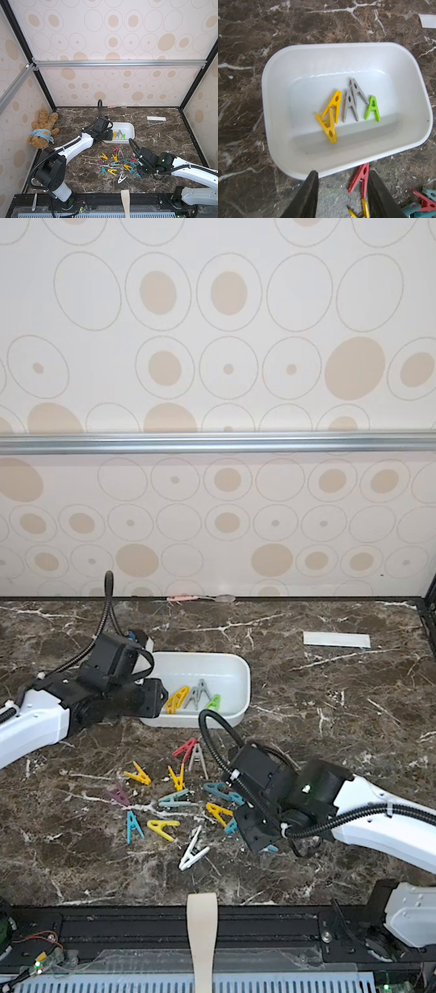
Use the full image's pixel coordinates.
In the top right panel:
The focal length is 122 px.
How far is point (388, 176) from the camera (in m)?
0.232
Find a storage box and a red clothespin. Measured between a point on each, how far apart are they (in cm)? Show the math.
Storage box: pixel (340, 45), depth ≈ 18.2 cm
Red clothespin: pixel (360, 179), depth ≈ 21.4 cm
Offset in the image plane ≈ 20.8 cm
Depth offset = 21.4 - 18.2 = 3.2 cm
Total distance = √(offset in the image plane² + depth offset²) = √(20.8² + 3.2²) = 21.0 cm
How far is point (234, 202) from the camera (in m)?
0.171
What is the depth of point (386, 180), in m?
0.229
